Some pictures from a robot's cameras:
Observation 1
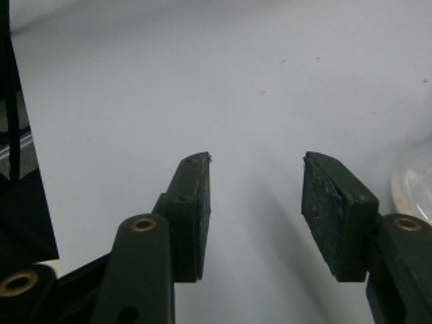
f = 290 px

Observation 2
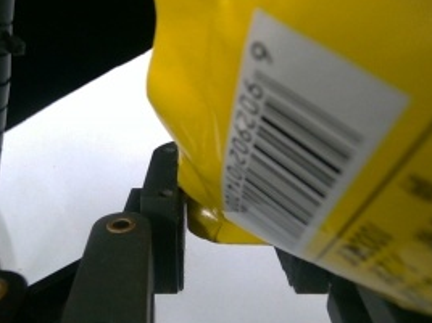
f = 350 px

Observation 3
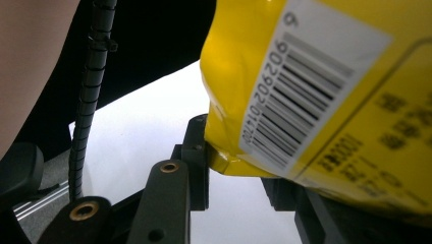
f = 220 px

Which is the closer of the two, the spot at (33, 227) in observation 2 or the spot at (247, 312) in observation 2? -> The spot at (247, 312) in observation 2.
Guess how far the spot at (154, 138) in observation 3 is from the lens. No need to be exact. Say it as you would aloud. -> Thirty centimetres.
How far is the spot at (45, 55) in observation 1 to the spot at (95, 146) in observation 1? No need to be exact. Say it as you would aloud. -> Thirteen centimetres.
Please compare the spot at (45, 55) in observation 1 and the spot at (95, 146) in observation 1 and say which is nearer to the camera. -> The spot at (95, 146) in observation 1.
